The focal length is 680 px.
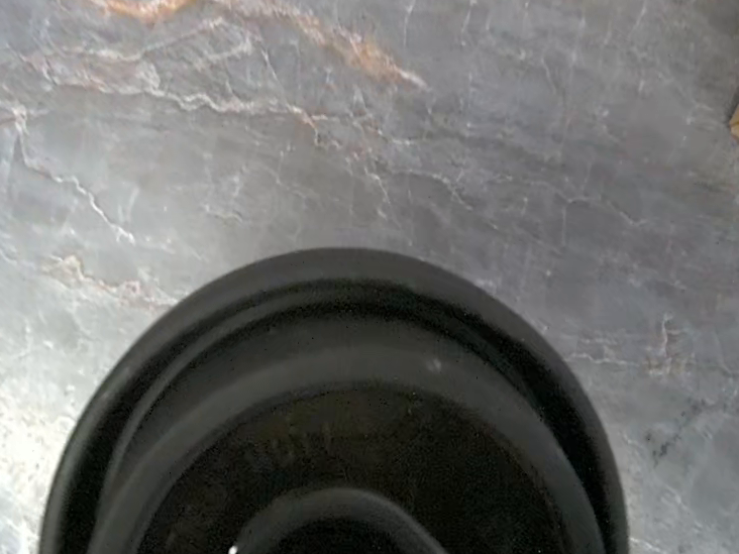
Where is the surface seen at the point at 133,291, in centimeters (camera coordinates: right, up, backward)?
(-8.7, -0.4, -24.7)

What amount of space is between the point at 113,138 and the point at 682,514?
25.5 cm

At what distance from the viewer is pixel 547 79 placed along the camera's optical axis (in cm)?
26.2

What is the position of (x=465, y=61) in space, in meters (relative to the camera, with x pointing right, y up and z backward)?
(0.037, 0.078, -0.258)

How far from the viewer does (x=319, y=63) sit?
25.2 cm

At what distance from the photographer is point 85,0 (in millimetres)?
241

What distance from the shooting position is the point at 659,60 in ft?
0.877

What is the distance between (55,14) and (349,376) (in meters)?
0.214

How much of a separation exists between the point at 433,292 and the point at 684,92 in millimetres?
214

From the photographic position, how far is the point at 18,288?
0.242 meters

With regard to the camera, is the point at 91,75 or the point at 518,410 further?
the point at 91,75

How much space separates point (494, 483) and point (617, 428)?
0.193 metres

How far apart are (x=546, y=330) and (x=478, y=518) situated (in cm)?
17.7

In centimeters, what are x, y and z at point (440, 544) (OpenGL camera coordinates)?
(1.0, -3.4, -9.6)

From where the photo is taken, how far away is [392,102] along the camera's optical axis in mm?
255

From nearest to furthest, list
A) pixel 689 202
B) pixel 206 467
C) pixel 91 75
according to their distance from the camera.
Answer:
pixel 206 467 < pixel 91 75 < pixel 689 202

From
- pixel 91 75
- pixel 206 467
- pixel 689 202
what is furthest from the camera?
pixel 689 202

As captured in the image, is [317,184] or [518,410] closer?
[518,410]

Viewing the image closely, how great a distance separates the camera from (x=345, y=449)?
3.70 inches

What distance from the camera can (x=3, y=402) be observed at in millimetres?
243

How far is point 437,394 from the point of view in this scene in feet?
0.299

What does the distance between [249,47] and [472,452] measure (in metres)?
0.194

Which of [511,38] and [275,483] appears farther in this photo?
[511,38]
